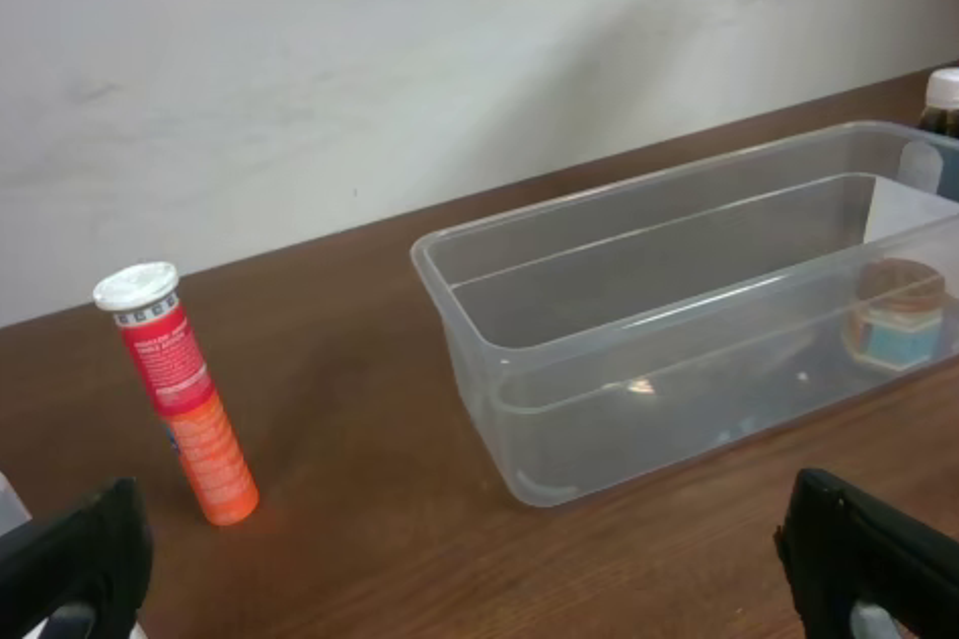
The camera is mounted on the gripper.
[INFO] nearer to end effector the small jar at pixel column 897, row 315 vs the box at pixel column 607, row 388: The box
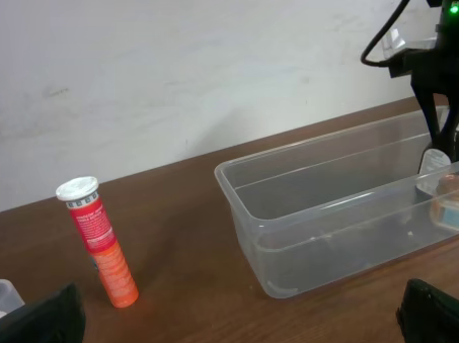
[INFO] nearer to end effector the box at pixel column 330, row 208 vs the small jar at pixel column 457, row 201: The box
